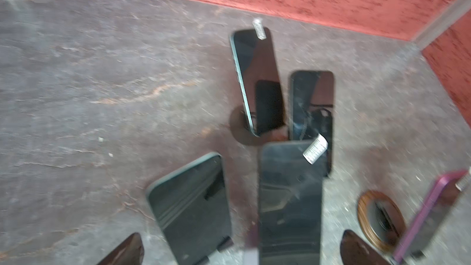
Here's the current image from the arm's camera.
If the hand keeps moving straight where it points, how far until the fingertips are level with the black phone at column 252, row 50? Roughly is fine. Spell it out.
twenty-five centimetres

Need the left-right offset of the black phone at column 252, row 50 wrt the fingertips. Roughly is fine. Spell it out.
two centimetres right

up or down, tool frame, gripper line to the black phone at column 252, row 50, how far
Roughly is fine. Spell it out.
five centimetres up

